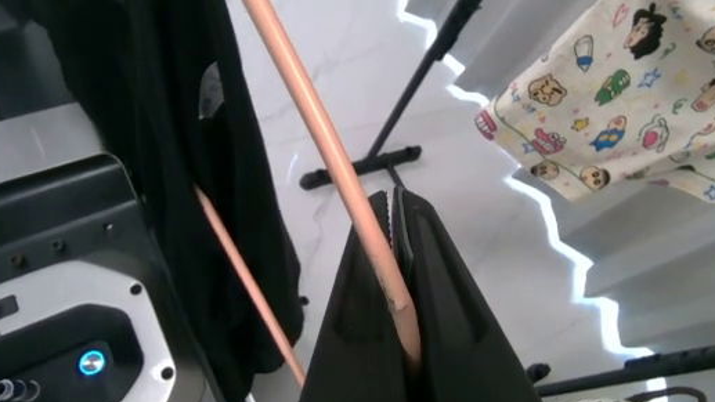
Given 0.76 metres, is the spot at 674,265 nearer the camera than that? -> no
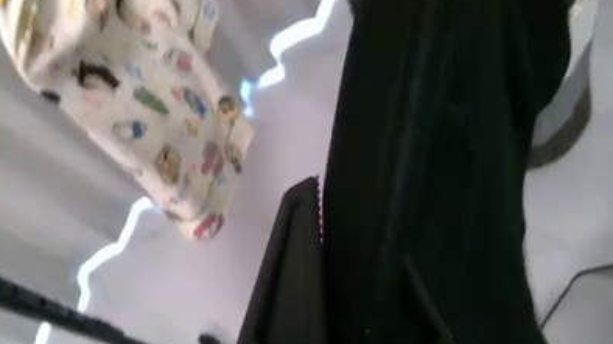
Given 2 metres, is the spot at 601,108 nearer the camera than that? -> yes
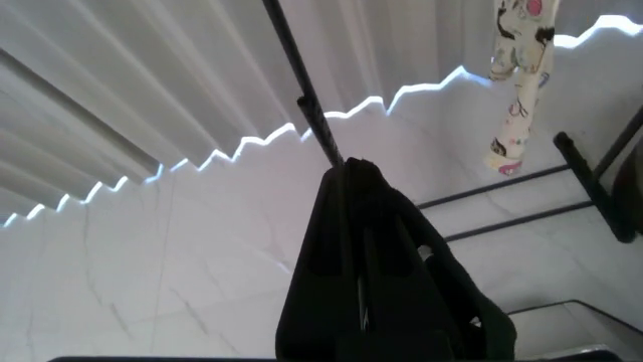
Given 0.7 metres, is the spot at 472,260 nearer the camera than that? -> no
